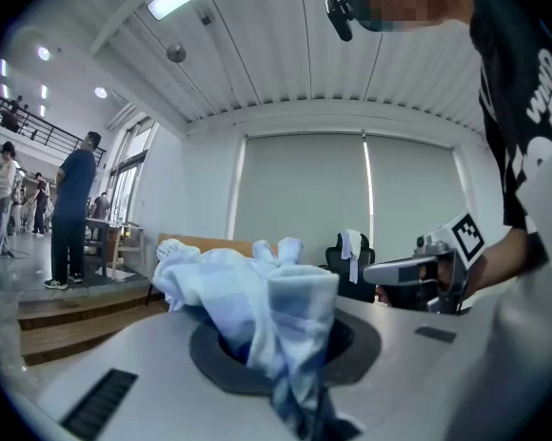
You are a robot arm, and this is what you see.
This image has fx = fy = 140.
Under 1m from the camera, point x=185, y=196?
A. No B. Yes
A.
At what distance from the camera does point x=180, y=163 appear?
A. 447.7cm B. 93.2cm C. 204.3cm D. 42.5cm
C.
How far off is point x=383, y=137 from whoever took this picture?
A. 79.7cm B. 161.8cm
B.
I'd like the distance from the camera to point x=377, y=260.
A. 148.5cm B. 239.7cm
A.
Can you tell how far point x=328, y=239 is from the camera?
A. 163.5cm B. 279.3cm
A.
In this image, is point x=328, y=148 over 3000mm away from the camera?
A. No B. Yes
A.
